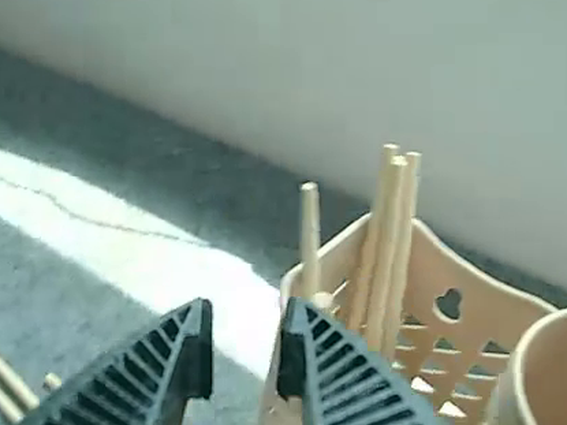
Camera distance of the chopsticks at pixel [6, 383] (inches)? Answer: approximately 12.7 inches
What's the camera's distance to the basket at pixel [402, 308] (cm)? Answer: approximately 25.5 centimetres
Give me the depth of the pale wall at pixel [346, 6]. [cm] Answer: approximately 40.1 centimetres
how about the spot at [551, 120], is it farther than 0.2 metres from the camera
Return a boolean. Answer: true
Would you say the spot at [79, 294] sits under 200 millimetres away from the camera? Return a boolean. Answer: false
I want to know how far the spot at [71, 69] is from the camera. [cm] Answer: approximately 54.9 centimetres
